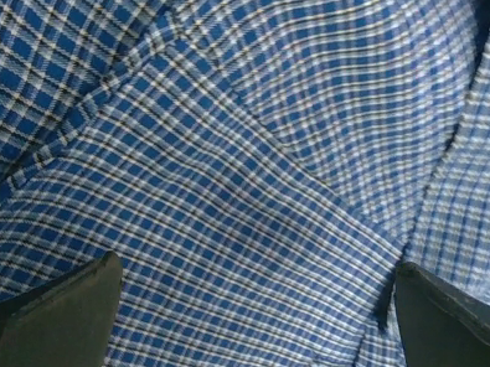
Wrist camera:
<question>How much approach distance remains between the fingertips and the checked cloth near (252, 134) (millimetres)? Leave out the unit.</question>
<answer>43</answer>
